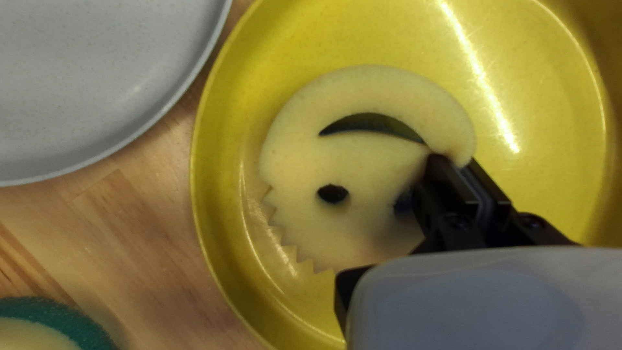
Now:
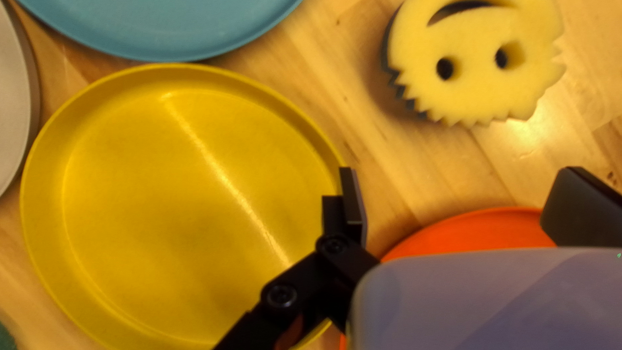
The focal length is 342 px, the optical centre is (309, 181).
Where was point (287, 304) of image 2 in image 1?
on the gripper
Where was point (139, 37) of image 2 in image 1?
out of view
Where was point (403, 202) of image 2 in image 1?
out of view
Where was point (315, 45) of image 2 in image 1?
out of view
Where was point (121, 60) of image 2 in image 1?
out of view
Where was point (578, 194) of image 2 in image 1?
on the gripper
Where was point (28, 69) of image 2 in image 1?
out of view
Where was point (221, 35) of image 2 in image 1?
out of view
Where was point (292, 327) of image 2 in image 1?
on the gripper
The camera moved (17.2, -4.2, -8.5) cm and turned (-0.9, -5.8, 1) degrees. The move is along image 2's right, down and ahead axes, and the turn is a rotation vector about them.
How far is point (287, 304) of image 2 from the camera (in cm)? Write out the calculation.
Match in image 1: it moves with the camera, so can't triangulate
Depth ≈ 9.0 cm
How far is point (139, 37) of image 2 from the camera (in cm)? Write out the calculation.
Match in image 1: out of view, so can't triangulate
Depth ≈ 23.8 cm
